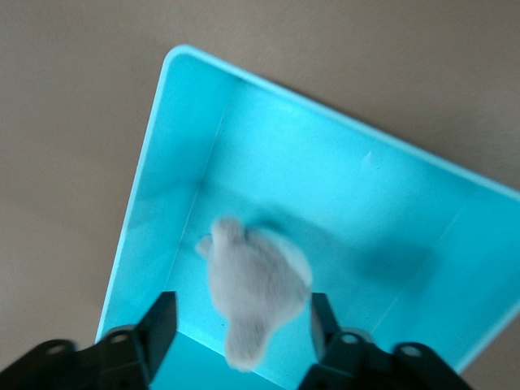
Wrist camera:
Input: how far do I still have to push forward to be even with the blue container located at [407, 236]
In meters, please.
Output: ~0.114 meters.
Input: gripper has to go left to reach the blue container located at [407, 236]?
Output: No.
